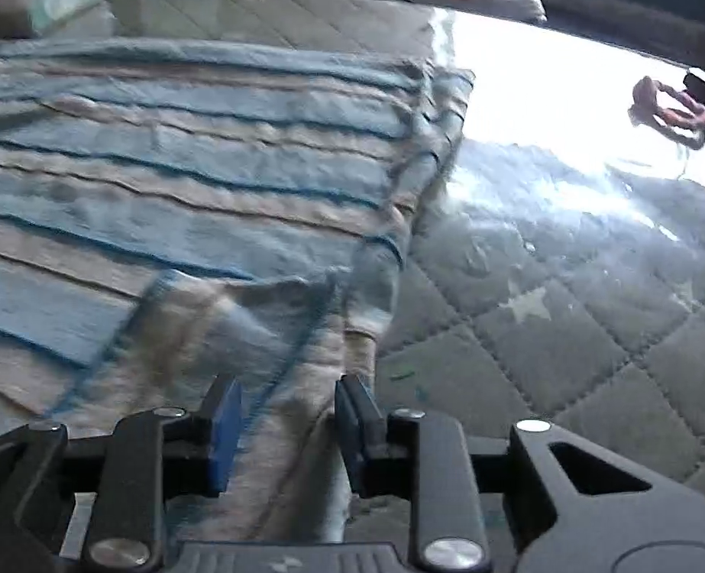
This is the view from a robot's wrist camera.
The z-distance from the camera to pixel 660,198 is 30.2cm.
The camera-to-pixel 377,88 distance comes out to 35.9cm.
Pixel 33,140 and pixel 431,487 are 33.0cm apart.
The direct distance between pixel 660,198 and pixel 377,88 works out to 19.5cm.
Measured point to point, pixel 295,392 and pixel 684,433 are 15.1cm apart.
